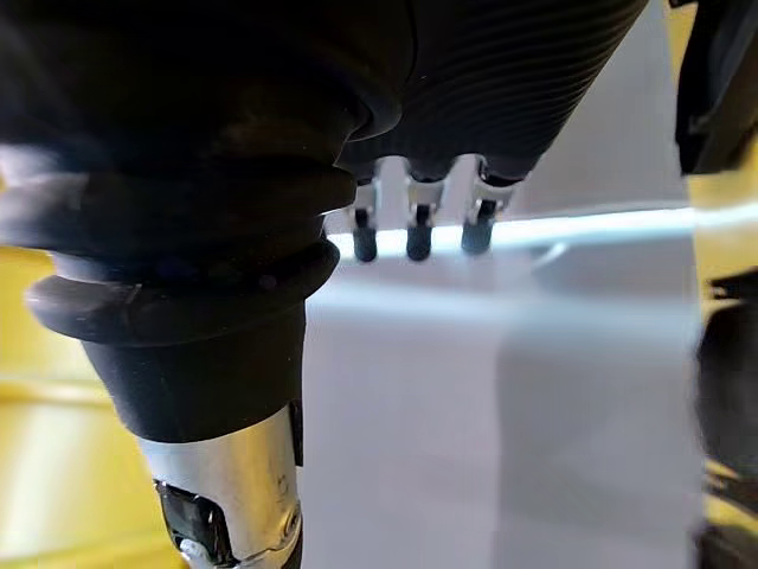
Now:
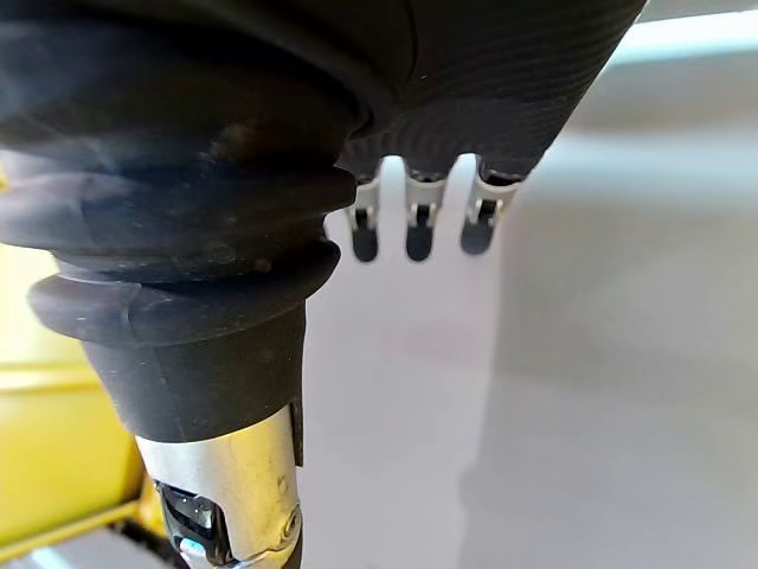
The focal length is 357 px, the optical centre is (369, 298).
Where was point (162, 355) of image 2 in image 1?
on the gripper
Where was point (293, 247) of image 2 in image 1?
on the gripper
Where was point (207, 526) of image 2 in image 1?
moved
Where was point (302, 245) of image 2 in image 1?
on the gripper
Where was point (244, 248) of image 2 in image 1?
on the gripper
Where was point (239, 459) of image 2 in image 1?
moved
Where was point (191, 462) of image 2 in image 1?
moved
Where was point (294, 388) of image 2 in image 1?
on the gripper
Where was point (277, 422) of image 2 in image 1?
on the gripper
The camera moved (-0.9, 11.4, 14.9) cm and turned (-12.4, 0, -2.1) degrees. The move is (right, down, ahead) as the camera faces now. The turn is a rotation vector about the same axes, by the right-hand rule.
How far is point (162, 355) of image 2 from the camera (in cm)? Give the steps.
In image 1: it moves with the camera, so can't triangulate
Depth by eye ≈ 7.6 cm
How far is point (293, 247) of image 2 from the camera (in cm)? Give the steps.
In image 1: it moves with the camera, so can't triangulate
Depth by eye ≈ 7.2 cm
